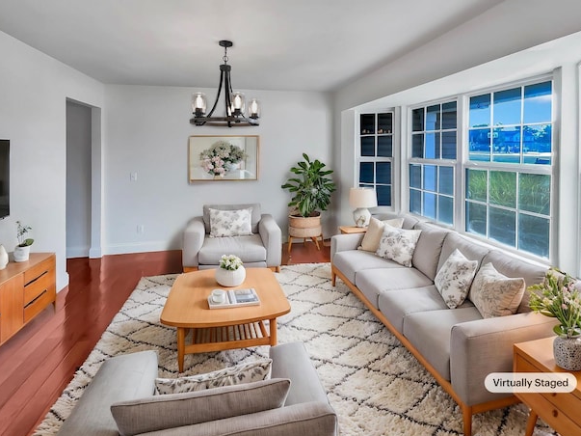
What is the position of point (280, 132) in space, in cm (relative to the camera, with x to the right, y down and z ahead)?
(-15, -134, 598)

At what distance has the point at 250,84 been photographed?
538 cm

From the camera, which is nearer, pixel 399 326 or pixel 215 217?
pixel 399 326

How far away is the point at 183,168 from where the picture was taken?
5709mm

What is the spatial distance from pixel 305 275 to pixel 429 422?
8.60 ft

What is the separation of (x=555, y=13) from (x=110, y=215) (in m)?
5.44

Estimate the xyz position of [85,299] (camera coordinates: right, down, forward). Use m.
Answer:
(-2.06, 0.82, 3.82)

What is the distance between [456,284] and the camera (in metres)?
2.66

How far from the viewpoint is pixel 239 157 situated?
229 inches

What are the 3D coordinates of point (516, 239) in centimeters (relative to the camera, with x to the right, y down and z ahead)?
(196, 19, 333)

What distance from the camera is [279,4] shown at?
8.35 ft

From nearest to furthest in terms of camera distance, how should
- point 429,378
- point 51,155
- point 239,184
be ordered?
point 429,378 → point 51,155 → point 239,184

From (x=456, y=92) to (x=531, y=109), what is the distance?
0.93 metres

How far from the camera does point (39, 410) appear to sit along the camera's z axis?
2.15 m

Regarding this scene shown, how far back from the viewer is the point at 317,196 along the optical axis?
5.74 metres

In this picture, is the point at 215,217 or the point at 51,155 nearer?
the point at 51,155

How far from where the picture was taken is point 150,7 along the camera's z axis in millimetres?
2594

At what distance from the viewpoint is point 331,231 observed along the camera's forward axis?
6.34m

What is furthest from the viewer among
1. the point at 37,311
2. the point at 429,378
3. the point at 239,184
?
the point at 239,184

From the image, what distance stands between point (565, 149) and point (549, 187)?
343mm

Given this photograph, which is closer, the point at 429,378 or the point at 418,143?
the point at 429,378

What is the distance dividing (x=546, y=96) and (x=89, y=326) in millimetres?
4113

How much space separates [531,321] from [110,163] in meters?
5.34
